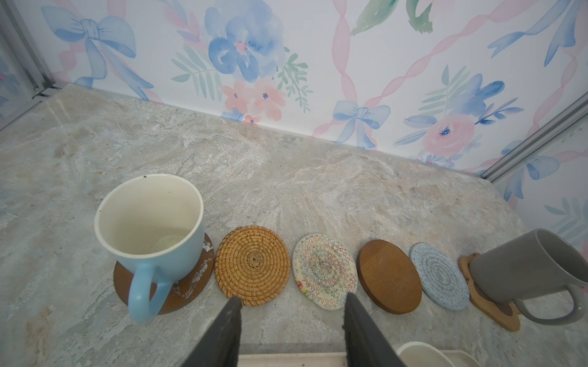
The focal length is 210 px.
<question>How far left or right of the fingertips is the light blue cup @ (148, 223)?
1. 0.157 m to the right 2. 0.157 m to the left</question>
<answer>2. 0.157 m to the left</answer>
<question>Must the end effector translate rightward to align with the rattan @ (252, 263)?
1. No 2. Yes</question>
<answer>1. No</answer>
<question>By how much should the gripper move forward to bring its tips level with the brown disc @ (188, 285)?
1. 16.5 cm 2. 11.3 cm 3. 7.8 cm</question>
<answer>2. 11.3 cm</answer>
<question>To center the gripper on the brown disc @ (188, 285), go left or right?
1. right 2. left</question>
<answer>2. left</answer>
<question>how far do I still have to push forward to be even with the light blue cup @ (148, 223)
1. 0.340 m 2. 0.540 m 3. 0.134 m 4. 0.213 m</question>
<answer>3. 0.134 m</answer>
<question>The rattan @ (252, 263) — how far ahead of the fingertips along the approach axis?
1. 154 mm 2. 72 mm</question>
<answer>1. 154 mm</answer>
